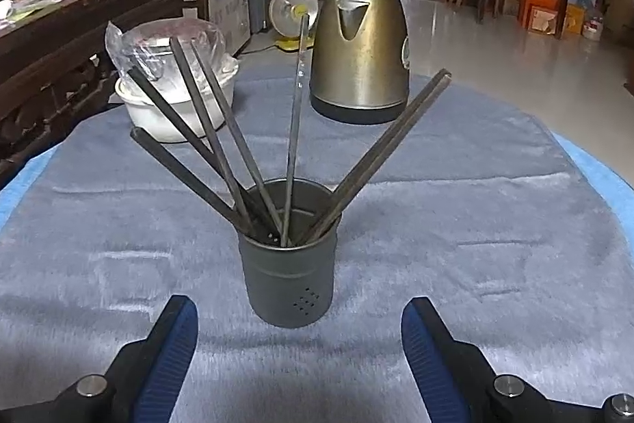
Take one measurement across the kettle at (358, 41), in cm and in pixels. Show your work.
Physical size ≈ 13.8 cm
Edge pixels: (314, 41), (407, 41)
Apparent size = 407 − 314 = 93 px
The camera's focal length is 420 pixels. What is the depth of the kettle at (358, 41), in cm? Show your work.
Distance from the camera = focal length × physical size ÷ apparent size = 420 × 13.8 ÷ 93 = 62.3 cm
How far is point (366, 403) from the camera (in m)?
0.287
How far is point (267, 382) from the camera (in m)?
0.302
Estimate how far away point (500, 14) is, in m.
3.555
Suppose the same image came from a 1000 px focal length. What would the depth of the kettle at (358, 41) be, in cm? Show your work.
Distance from the camera = focal length × physical size ÷ apparent size = 1000 × 13.8 ÷ 93 = 148.4 cm
